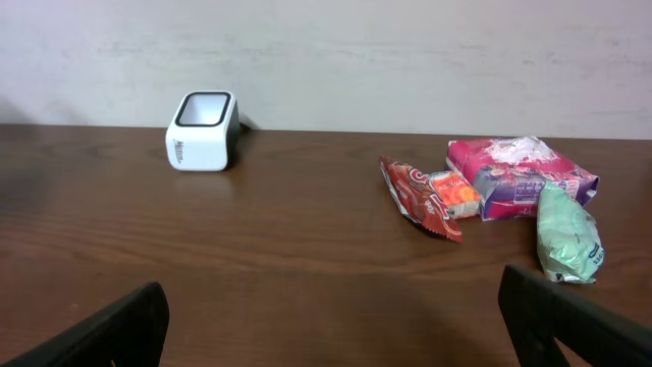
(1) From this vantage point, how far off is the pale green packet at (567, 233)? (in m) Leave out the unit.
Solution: 0.297
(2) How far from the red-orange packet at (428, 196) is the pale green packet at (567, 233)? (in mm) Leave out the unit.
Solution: 130
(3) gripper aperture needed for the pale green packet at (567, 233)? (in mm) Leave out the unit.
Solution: 53
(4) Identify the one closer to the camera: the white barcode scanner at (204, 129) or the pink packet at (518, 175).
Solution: pink packet
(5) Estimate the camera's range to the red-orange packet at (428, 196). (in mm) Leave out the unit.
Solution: 366
